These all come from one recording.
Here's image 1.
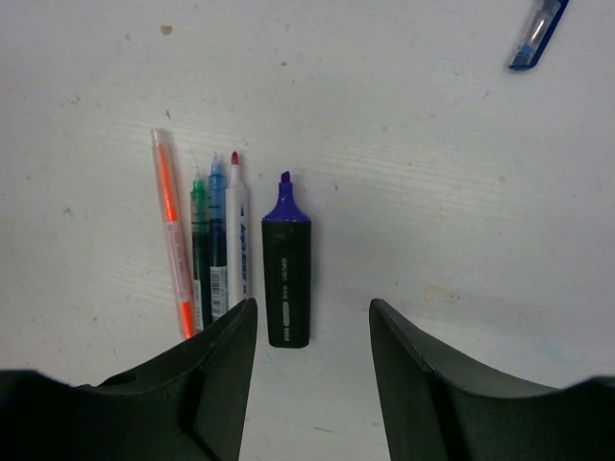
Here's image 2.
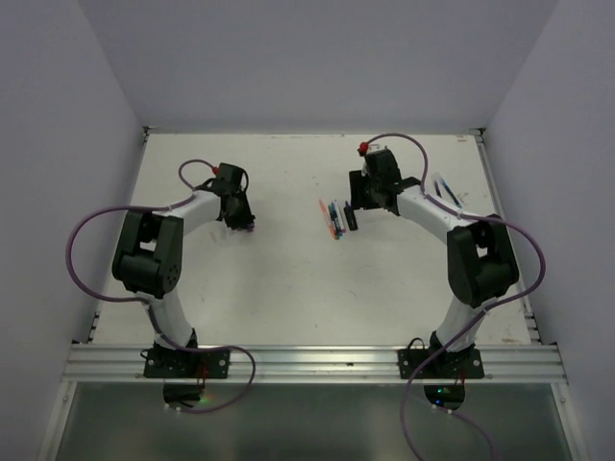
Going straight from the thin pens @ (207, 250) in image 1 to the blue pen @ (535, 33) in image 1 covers 21 cm.
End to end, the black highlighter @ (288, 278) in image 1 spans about 10 cm.
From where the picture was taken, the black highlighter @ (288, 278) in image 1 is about 20 cm away.
